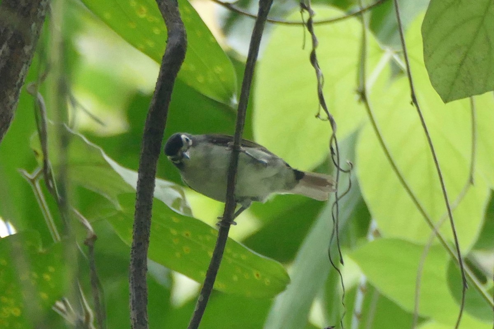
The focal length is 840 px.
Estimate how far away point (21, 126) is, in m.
0.547
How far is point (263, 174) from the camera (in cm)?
62.5
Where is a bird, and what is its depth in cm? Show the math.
Location: (251, 171)
Edges: (163, 150), (334, 190)
Size in the image = sqrt((334 - 163)^2 + (190 - 150)^2) = 176 px
Real size: about 13.0 cm
Distance = focal length * real size / size in the image = 840 * 13.0 / 176 = 62.0 cm
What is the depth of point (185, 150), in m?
0.627
